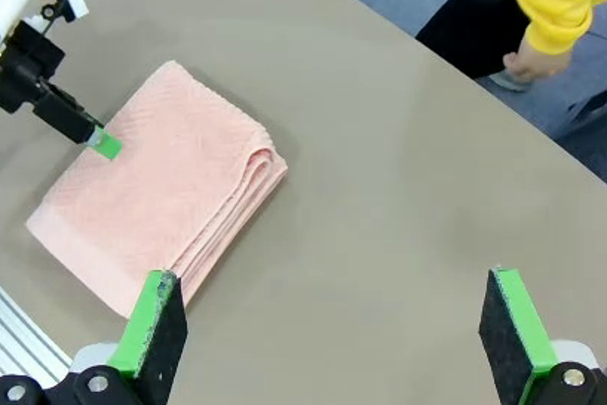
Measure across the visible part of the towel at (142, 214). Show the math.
True size ≈ 25.9 cm
Opposite edges: (88, 287), (228, 102)
Apparent size = √((228 - 88)² + (287 - 102)²) = 232 px
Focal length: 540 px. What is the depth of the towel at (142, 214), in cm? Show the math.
Depth = focal length × true size / apparent size = 540 × 25.9 / 232 = 60.3 cm
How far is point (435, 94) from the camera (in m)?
0.695
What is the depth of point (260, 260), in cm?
61.8
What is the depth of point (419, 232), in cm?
63.9
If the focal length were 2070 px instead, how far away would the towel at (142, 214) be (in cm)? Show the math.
Depth = focal length × true size / apparent size = 2070 × 25.9 / 232 = 231.1 cm
